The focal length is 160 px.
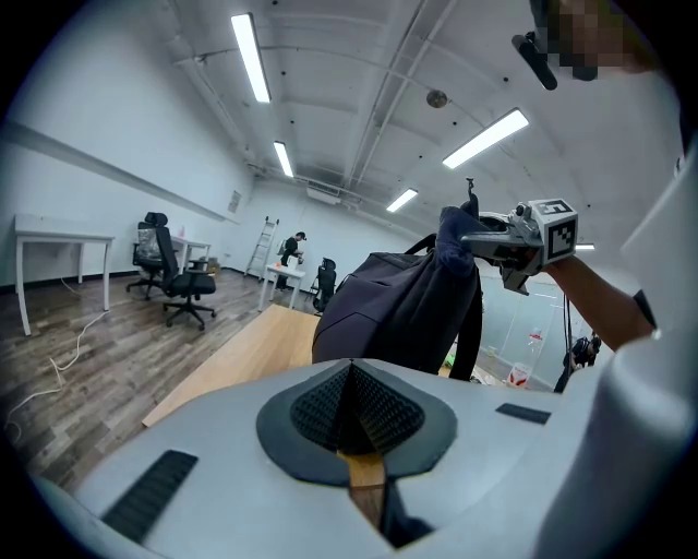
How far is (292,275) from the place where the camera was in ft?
8.129

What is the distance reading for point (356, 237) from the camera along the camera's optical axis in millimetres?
4768

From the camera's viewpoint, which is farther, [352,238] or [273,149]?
[352,238]

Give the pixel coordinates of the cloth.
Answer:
(458, 235)

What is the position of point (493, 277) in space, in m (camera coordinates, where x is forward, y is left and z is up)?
(4.462, -4.773, 0.040)

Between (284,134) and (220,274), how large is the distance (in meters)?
3.558

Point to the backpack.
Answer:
[382, 311]

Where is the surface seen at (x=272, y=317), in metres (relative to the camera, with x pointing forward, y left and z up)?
(0.722, 0.362, -0.179)

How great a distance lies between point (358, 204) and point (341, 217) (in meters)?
0.694

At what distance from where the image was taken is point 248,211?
13.921 ft

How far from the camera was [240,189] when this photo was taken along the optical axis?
3675mm

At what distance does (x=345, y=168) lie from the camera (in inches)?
139.12

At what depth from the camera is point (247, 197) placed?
13.469 ft

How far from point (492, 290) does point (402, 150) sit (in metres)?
4.962

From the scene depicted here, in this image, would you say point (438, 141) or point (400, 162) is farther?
point (400, 162)

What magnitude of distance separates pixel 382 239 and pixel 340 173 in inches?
87.92

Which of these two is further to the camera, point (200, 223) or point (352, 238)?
point (352, 238)

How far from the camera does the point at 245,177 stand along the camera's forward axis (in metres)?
3.675

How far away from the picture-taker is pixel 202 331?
4.588ft
